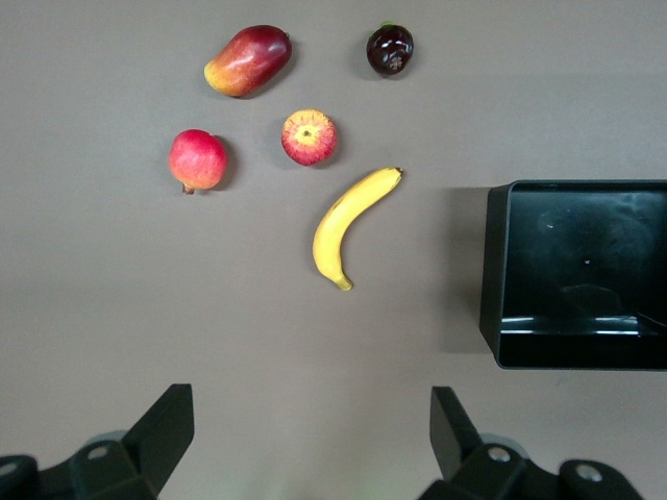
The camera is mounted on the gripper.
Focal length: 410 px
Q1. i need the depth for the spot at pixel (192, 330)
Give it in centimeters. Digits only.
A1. 64.0

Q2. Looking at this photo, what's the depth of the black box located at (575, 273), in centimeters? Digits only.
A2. 59.7

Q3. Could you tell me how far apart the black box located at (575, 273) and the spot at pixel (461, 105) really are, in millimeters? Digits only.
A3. 300

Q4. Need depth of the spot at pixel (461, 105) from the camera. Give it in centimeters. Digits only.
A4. 56.2

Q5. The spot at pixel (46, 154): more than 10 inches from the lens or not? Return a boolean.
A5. True

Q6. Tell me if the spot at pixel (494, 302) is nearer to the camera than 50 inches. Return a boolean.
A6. True

